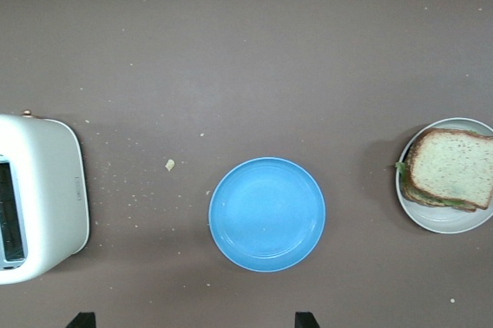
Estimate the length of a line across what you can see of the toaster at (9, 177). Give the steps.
Physical size ≈ 21.3 cm
Opposite edges: (3, 115), (21, 280)
Size in the image = √((21 − 3)² + (280 − 115)²) = 166 px
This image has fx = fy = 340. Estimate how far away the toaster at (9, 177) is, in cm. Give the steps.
Distance from the camera = focal length × physical size ÷ size in the image = 340 × 21.3 ÷ 166 = 43.6 cm
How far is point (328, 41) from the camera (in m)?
0.563
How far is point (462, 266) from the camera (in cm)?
61.6
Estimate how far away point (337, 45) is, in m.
0.564
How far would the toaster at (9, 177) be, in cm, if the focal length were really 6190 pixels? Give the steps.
Distance from the camera = focal length × physical size ÷ size in the image = 6190 × 21.3 ÷ 166 = 794.3 cm
